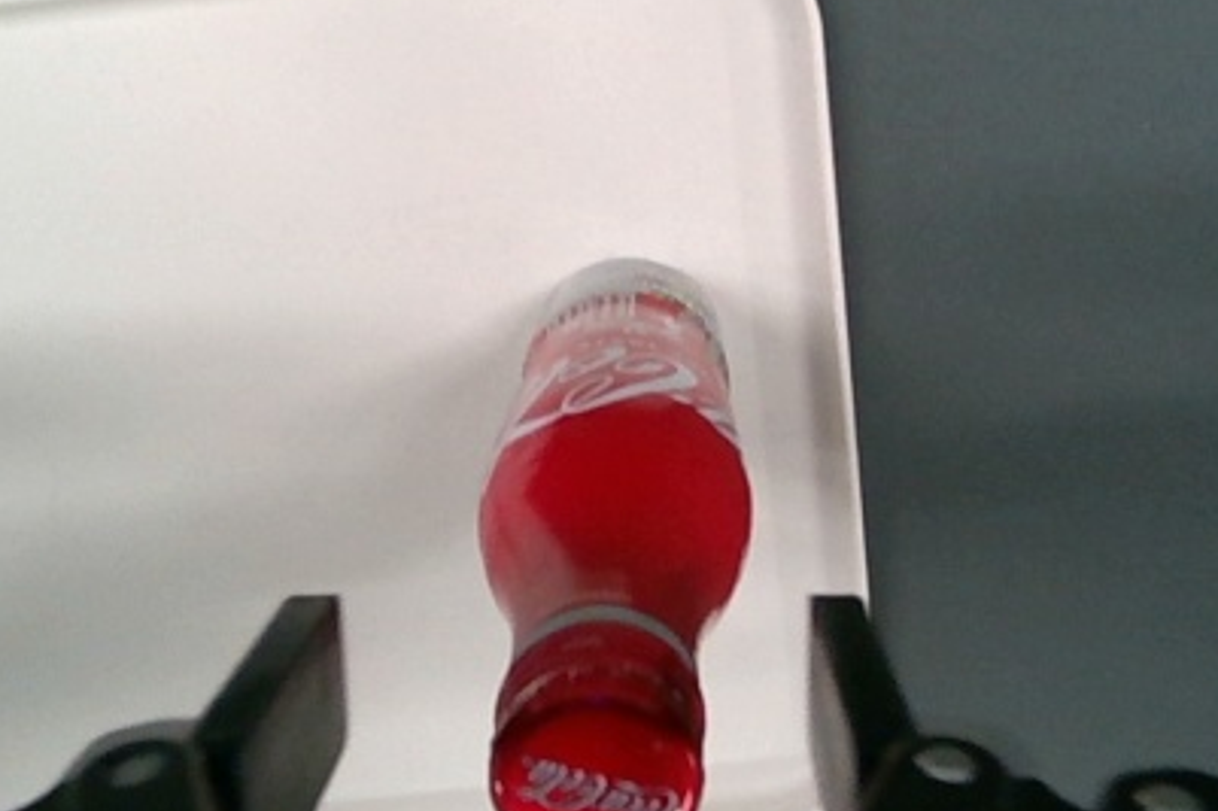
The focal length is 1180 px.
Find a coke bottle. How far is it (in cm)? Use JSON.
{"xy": [621, 536], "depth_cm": 19.6}
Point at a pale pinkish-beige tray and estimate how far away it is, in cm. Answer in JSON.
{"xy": [107, 274], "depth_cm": 32.1}
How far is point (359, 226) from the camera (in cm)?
32.0
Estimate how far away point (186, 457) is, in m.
0.332
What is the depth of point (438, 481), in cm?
33.5
